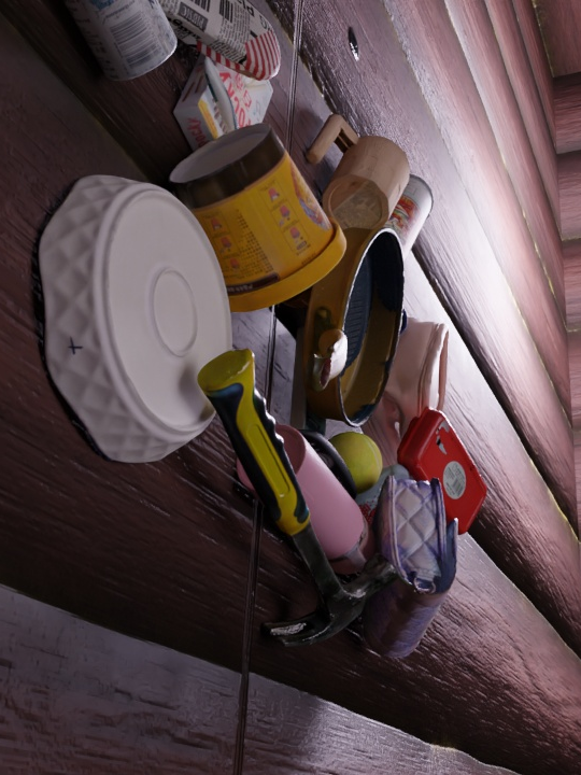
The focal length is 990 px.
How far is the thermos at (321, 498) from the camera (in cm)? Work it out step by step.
Opposite edges: (283, 423), (357, 572)
Actual span across the line of sight ≈ 15.1 cm
Span in the image = √((357 − 283)² + (572 − 423)²) = 166 px
Depth = focal length × actual span / span in the image = 990 × 15.1 / 166 = 90.1 cm
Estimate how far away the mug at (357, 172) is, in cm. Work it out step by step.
Opposite edges: (306, 153), (399, 199)
Actual span across the line of sight ≈ 11.9 cm
Span in the image = √((399 − 306)² + (199 − 153)²) = 104 px
Depth = focal length × actual span / span in the image = 990 × 11.9 / 104 = 113.3 cm
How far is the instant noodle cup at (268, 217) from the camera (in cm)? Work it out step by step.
Opposite edges: (220, 136), (298, 295)
Actual span across the line of sight ≈ 14.3 cm
Span in the image = √((298 − 220)² + (295 − 136)²) = 177 px
Depth = focal length × actual span / span in the image = 990 × 14.3 / 177 = 80.0 cm
